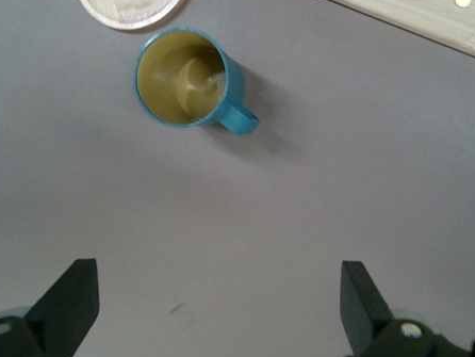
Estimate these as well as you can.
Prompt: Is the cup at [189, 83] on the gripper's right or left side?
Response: Left

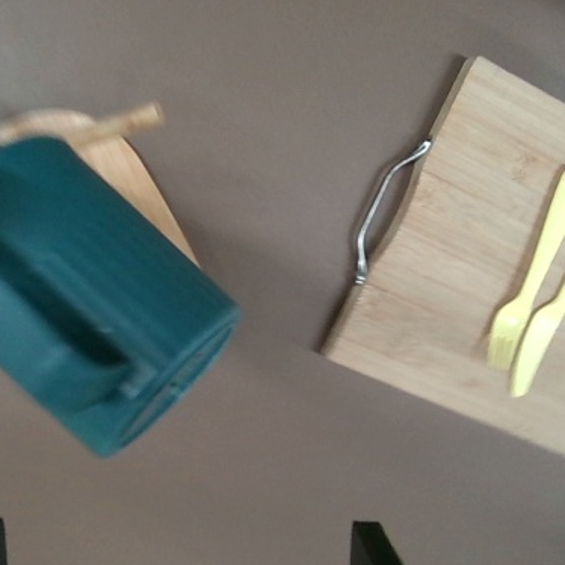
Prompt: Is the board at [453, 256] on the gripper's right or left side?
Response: Right

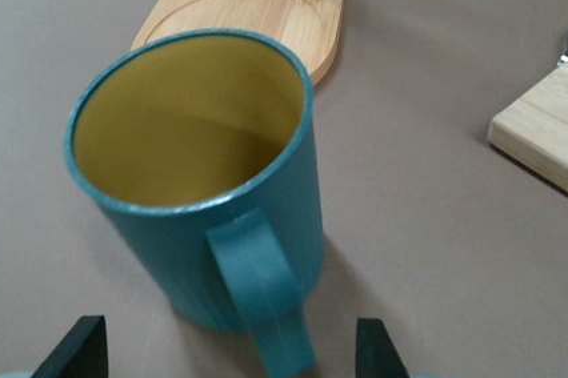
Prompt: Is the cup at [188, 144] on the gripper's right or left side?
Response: Left

